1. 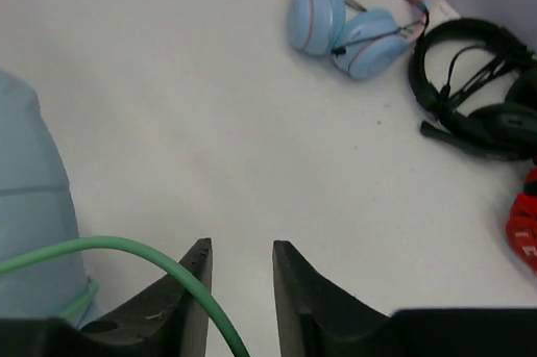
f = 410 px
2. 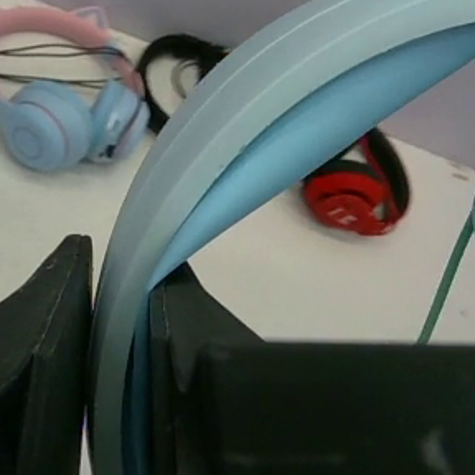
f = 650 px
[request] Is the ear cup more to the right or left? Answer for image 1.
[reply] Right.
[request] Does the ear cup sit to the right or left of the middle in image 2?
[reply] Left.
